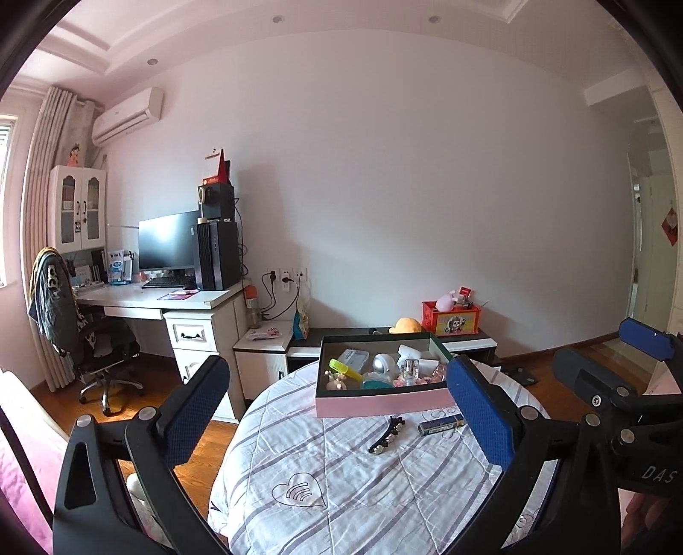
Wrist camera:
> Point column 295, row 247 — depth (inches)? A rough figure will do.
It's about 63 inches away.
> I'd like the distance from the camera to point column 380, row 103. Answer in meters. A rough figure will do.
Looks like 1.43 meters.
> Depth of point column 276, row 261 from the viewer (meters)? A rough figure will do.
Maybe 1.62 meters.
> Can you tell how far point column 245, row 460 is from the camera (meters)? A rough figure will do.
Maybe 0.31 meters.
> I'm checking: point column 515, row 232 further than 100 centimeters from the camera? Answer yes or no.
Yes.
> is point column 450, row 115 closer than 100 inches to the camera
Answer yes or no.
Yes.
